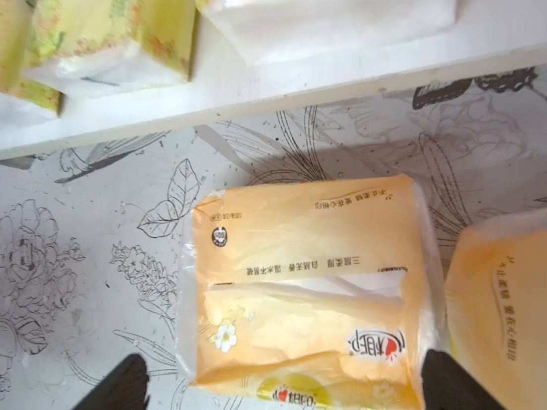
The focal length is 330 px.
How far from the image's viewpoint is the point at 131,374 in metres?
0.092

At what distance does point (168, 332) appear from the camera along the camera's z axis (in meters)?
0.248

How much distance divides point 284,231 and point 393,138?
0.083 meters

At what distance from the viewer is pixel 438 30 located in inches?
4.96

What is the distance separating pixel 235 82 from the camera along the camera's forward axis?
0.552 ft

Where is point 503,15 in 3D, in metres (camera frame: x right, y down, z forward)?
(0.086, -0.066, 0.118)

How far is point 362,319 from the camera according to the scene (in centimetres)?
16.0

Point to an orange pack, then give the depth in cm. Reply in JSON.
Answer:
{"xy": [306, 282], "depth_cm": 17.4}

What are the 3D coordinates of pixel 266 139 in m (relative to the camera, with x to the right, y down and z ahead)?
(-0.004, -0.044, 0.232)

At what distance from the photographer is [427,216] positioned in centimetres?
14.7

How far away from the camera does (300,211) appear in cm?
17.4

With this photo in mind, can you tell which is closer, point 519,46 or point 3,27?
point 519,46

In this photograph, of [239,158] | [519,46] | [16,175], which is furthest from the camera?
[16,175]

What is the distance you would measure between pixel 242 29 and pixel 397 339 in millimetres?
142

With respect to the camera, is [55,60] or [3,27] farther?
[3,27]

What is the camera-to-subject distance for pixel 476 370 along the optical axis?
0.138 meters

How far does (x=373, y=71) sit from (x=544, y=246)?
3.69 inches

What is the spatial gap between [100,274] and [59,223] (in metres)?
0.073
